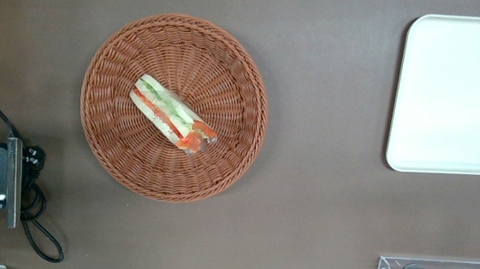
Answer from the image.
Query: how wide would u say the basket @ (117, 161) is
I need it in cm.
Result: ~29 centimetres
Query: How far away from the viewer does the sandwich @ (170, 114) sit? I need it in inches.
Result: ~19 inches
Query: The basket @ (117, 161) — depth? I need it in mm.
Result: ~553 millimetres
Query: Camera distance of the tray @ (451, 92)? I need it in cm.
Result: ~58 centimetres
